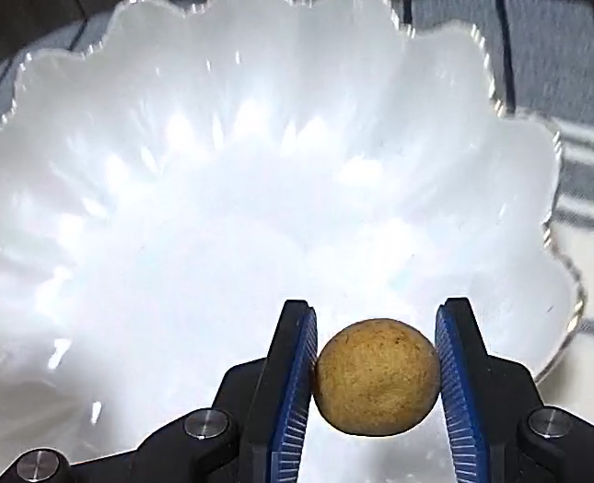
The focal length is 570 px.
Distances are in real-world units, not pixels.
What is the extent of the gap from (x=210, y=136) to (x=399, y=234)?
0.374 ft

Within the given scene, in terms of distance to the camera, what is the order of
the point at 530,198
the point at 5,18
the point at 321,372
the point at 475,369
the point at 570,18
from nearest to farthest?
the point at 475,369, the point at 321,372, the point at 530,198, the point at 570,18, the point at 5,18

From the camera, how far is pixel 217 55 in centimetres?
28.6

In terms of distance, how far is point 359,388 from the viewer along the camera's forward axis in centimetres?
10.6

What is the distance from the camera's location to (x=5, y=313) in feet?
0.832

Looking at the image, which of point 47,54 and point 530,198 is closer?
point 530,198

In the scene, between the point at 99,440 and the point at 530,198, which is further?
the point at 99,440

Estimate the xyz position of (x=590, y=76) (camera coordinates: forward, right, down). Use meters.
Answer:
(0.285, 0.168, -0.093)

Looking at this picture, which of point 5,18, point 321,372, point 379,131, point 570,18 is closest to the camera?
point 321,372

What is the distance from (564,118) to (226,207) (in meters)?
0.184

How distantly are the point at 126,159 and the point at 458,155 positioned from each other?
0.172 metres

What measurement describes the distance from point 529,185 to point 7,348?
0.789ft

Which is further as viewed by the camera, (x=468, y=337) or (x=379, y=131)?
(x=379, y=131)

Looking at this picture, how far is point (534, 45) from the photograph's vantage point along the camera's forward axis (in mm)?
305

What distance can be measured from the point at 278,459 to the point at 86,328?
20.9 centimetres

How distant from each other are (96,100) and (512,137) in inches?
8.31

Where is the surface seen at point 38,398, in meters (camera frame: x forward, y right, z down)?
(0.236, -0.120, 0.074)

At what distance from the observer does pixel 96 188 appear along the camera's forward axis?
0.291 metres

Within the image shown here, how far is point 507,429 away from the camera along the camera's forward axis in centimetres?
7.6

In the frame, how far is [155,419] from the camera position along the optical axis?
0.232m

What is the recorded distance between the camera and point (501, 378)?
0.287 ft

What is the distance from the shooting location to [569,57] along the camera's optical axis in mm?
295

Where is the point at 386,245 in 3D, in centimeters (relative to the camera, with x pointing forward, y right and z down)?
(25.1, 4.0, 0.2)
